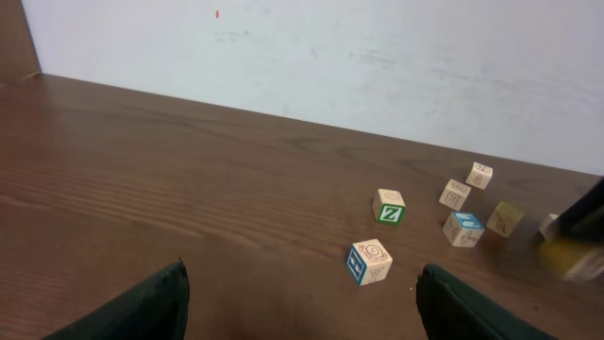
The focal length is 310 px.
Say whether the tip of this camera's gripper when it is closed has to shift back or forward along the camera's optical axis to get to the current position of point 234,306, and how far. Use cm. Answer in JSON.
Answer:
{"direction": "forward", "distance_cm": 16.1}

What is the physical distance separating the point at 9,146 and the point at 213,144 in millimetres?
250

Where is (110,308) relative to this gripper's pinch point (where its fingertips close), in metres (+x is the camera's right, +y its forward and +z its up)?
(-0.040, -0.031, 0.005)

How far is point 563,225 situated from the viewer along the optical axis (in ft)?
0.816

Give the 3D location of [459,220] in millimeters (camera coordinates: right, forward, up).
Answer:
(182, 360, -59)

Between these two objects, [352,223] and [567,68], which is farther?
[567,68]

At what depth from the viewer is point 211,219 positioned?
339 mm

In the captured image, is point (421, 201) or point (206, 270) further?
point (421, 201)

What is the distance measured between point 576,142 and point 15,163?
35.19 inches

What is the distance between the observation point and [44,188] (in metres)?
0.334

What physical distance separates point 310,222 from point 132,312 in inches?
11.78

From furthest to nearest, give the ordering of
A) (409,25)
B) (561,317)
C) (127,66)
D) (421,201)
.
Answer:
(127,66)
(409,25)
(421,201)
(561,317)

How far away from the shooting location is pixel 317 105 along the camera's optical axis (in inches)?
22.97

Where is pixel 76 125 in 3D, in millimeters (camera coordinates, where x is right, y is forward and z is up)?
(-340, 454, 68)

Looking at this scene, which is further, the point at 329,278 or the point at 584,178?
the point at 584,178

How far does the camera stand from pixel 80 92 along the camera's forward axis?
1.804 ft

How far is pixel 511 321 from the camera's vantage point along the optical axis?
0.060 meters

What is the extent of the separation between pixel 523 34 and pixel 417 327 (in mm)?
498

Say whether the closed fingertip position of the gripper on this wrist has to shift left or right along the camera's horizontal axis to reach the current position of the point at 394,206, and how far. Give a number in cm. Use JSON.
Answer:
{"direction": "right", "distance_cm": 10.9}

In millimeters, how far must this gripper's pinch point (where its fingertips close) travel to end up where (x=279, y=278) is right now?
205

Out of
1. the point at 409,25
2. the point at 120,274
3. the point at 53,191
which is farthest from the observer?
the point at 409,25

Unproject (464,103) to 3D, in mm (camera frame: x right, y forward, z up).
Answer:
(295, 560, 123)

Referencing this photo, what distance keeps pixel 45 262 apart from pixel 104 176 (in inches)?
5.15

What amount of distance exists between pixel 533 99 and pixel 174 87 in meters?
0.665

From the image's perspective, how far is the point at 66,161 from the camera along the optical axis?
1.242ft

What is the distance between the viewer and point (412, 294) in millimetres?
298

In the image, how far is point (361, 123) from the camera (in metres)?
0.595
